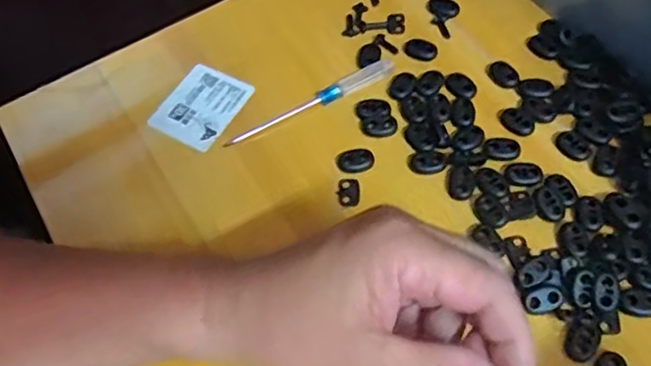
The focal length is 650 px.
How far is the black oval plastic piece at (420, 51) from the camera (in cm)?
44.1
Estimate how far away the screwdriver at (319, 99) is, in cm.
41.9
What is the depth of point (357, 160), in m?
0.395
